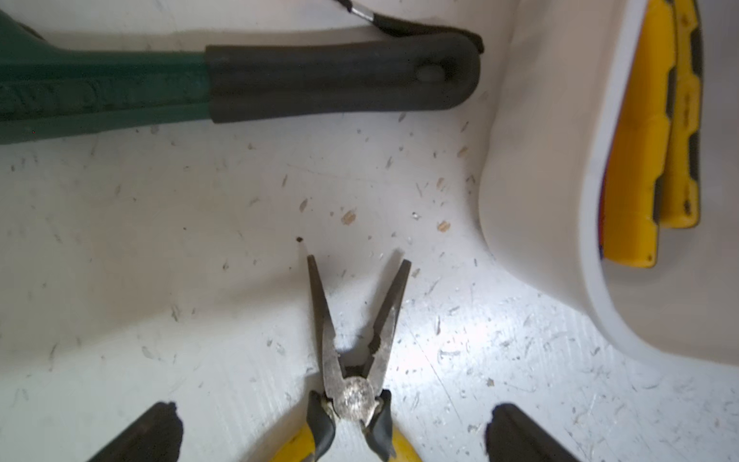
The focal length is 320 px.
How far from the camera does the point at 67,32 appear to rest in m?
0.103

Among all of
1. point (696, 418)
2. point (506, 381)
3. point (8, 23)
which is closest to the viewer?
point (8, 23)

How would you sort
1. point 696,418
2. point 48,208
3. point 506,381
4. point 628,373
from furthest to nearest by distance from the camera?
1. point 696,418
2. point 628,373
3. point 506,381
4. point 48,208

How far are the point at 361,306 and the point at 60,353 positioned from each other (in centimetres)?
12.1

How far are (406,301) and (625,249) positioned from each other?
0.288ft

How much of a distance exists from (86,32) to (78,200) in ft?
0.184

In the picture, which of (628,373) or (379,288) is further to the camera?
(628,373)

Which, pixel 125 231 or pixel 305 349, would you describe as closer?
pixel 125 231

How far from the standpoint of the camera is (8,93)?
89mm

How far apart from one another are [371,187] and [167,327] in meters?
0.100

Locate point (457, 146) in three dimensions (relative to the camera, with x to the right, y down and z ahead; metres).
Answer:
(0.039, -0.036, 0.151)

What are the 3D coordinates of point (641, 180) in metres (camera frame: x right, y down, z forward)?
(0.101, -0.017, 0.132)

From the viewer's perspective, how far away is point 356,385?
0.137 meters

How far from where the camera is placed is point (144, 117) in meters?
0.103

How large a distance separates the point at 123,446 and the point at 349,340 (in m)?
0.091

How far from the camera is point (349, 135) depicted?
136 millimetres

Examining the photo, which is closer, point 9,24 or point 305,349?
point 9,24

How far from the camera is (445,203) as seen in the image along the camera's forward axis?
152 mm

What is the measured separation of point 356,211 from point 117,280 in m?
0.098

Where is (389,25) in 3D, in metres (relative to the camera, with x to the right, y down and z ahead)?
(0.007, -0.078, 0.133)

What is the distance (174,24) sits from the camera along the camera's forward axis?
0.368ft

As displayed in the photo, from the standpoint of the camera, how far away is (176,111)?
0.345ft

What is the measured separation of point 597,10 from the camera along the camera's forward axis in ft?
0.323
